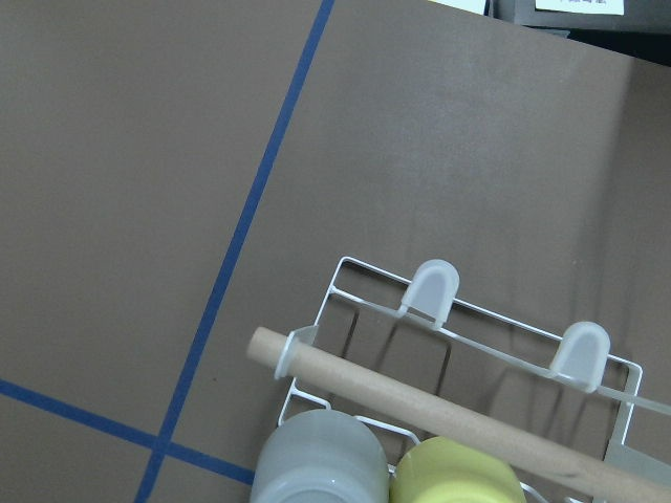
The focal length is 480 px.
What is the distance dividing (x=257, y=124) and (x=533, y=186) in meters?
0.223

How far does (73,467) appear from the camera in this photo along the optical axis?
1.155 ft

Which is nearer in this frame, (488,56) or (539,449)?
(539,449)

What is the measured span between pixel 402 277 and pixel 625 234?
0.174 metres

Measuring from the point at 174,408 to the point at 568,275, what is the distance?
12.20 inches

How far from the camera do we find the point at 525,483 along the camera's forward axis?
0.343 metres

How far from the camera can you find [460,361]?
0.356m

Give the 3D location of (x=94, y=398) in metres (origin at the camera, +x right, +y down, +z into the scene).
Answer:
(-0.179, 0.111, 0.359)

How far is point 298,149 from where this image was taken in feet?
1.265

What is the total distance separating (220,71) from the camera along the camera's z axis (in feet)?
1.304

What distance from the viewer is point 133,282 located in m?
0.372

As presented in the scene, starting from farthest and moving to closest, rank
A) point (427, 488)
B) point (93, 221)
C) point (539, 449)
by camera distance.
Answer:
1. point (93, 221)
2. point (427, 488)
3. point (539, 449)

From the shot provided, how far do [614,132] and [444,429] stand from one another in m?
0.309

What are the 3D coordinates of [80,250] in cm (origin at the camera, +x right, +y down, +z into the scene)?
(-20.0, 0.1, 37.7)

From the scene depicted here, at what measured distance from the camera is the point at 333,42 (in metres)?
0.399

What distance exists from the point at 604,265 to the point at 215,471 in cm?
32.5

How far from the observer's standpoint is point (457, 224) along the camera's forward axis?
14.67 inches

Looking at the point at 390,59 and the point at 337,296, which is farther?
the point at 390,59

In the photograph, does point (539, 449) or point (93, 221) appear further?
point (93, 221)

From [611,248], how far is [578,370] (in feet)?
0.660

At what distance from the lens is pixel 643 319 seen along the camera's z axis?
1.176 ft

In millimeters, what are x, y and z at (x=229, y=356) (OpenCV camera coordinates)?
(-80, 80, 362)

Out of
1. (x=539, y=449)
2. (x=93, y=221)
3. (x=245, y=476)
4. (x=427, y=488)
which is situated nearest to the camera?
(x=539, y=449)
